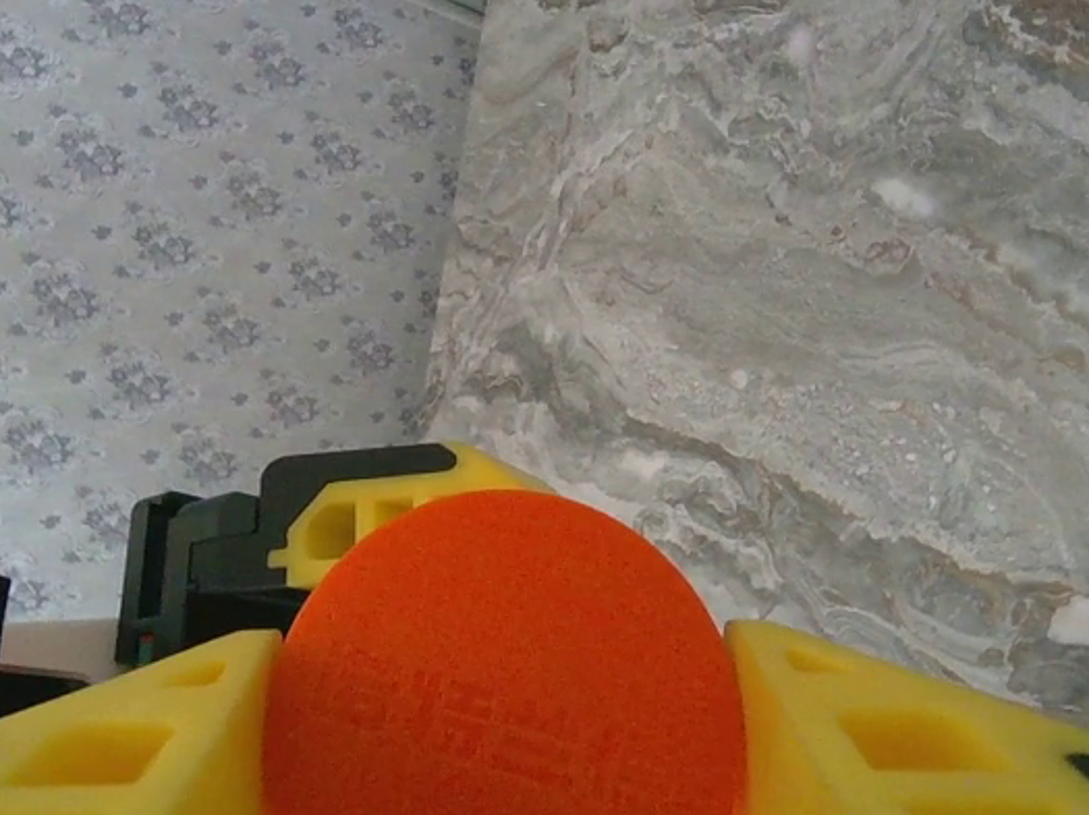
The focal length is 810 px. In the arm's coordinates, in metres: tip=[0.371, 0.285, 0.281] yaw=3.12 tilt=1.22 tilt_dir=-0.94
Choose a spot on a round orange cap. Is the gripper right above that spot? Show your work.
Round orange cap: at (503, 654)
Going straight down, the gripper lands at: (503, 670)
Gap right in the image ≈ 0.012 m
Gap up in the image ≈ 0.001 m
Image right, in the arm's axes = (cos(yaw), sin(yaw)) = (cos(3.12), sin(3.12)) = (-1.000, 0.022)
Image up, in the arm's axes = (-sin(yaw), cos(yaw)) = (-0.022, -1.000)
Move = gap right × image right + gap up × image up = 0.012 × (-1.000, 0.022) + 0.001 × (-0.022, -1.000) = (-0.012, -0.001) m
Target = tip + move = (0.371, 0.285) + (-0.012, -0.001) = (0.359, 0.284) m
Distance to move = √((-0.012)² + (-0.001)²) = 0.012 m
Lined up (within 0.02 m)? 0.012 < 0.02, so yes
